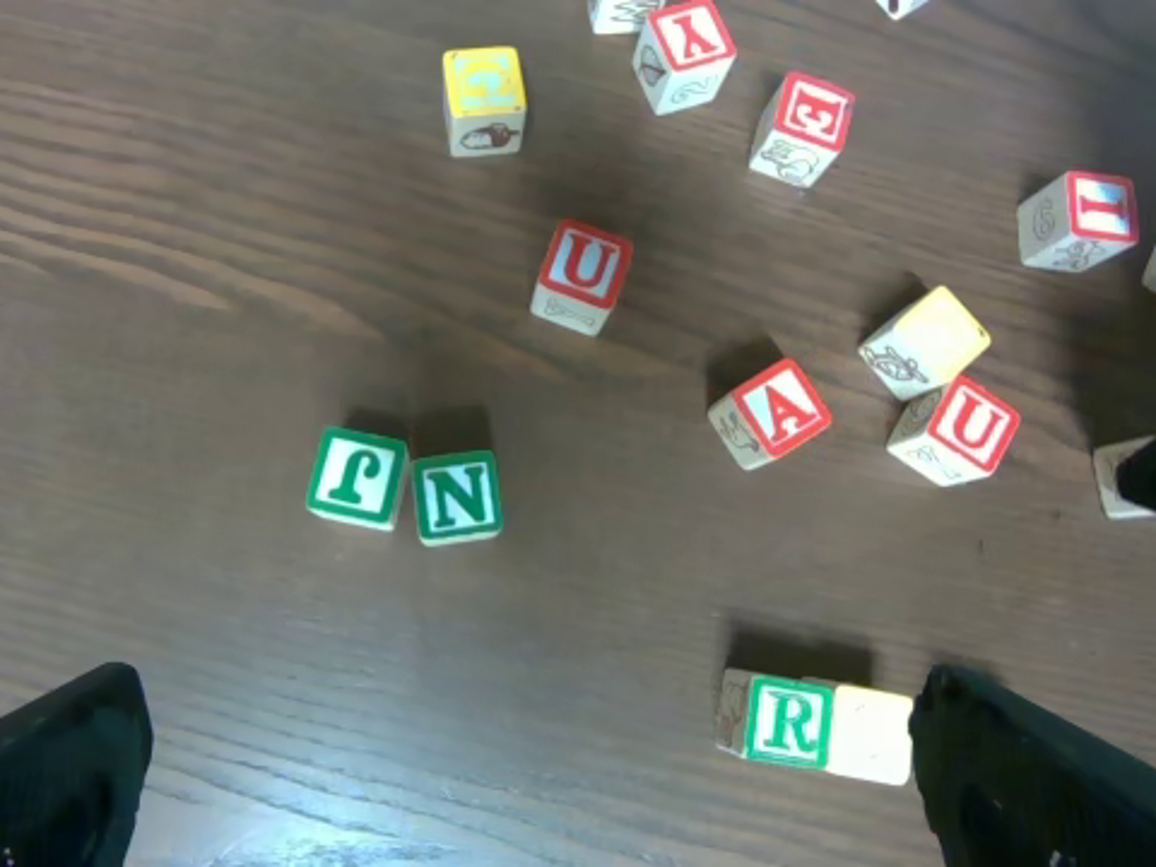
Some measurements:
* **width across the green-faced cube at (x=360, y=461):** 0.03 m
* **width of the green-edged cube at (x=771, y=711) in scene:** 0.04 m
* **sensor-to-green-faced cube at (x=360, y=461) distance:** 0.27 m
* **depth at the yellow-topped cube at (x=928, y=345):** 0.30 m
